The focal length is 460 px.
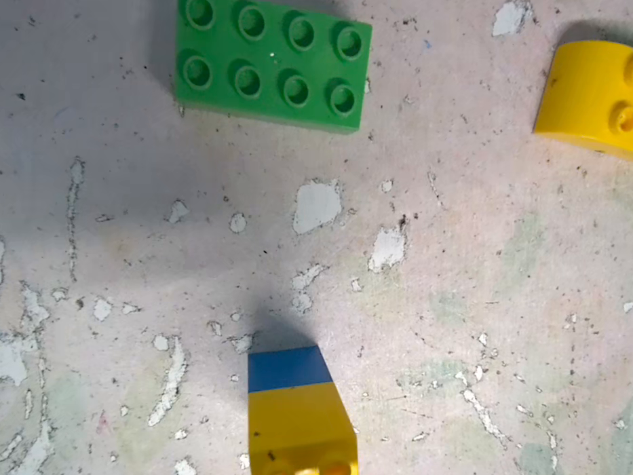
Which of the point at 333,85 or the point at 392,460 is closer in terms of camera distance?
the point at 333,85

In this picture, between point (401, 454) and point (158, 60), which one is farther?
point (401, 454)

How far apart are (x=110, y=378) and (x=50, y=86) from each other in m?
0.103

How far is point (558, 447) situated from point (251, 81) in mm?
219

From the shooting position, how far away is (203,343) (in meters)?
0.190

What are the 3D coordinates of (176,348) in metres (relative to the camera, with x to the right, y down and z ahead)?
(-0.059, 0.045, 0.189)

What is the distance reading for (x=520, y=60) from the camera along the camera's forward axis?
0.194 meters

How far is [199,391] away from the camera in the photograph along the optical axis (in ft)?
0.632

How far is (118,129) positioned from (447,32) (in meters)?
0.128

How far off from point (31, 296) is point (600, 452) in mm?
281

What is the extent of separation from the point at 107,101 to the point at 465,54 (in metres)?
0.135

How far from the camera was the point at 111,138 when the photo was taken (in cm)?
17.8

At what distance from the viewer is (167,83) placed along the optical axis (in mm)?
179

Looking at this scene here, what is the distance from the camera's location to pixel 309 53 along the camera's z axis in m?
0.167

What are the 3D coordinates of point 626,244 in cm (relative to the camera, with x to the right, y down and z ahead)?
(14.5, 0.4, 21.1)

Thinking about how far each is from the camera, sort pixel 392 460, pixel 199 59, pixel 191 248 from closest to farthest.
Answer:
pixel 199 59, pixel 191 248, pixel 392 460

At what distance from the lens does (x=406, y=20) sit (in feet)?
0.615

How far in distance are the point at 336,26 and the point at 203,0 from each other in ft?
0.140

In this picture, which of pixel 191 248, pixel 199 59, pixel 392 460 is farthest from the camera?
pixel 392 460

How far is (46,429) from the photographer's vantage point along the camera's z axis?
186mm

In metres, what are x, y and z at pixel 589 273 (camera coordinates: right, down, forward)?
(0.128, 0.017, 0.210)

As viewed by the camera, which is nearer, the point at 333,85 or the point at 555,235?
the point at 333,85

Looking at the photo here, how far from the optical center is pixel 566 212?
0.672 feet
